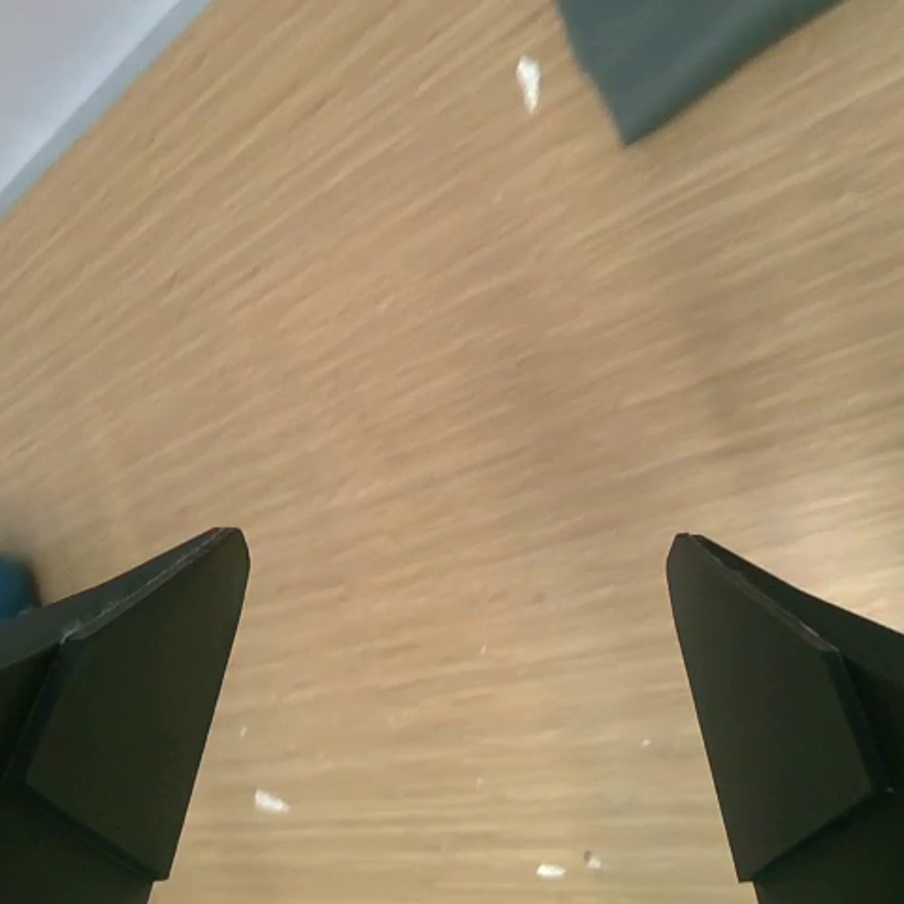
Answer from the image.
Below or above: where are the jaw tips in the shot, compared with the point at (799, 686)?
In the shot, the jaw tips are above the point at (799, 686).
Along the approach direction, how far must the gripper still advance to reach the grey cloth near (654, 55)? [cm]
About 27.1 cm along the axis.
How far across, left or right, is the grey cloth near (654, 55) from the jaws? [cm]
I'd say 8.7 cm to the right.
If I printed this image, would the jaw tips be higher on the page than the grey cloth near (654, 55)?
No.
